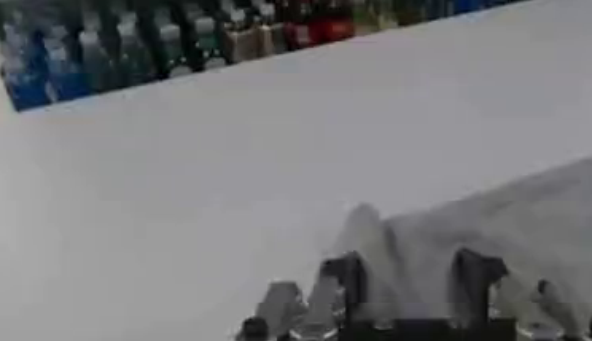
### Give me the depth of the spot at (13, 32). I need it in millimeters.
1198 millimeters

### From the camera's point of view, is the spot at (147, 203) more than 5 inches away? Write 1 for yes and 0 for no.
1

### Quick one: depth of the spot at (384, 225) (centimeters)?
24.2 centimeters

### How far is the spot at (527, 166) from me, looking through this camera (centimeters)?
27.9 centimeters

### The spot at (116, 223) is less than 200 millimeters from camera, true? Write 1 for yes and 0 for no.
0

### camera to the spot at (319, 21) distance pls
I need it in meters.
1.202 meters

